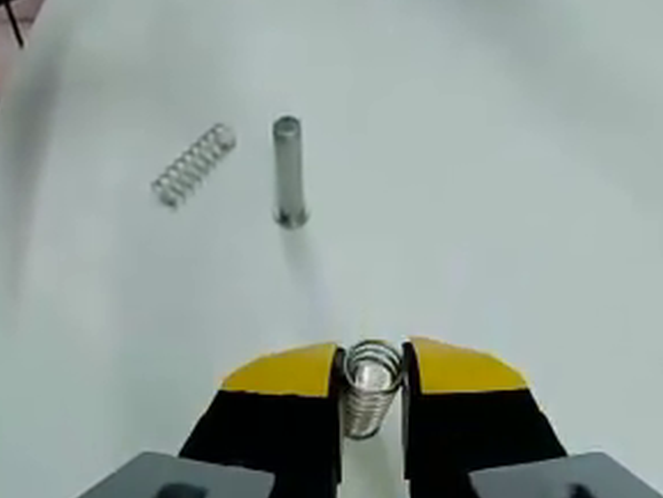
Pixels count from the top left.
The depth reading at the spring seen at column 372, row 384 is 12 cm.
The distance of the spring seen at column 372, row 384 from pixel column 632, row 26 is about 45 cm.
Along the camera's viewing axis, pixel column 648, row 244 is 22 cm out.
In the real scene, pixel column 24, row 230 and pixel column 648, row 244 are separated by 33 cm, point to point.
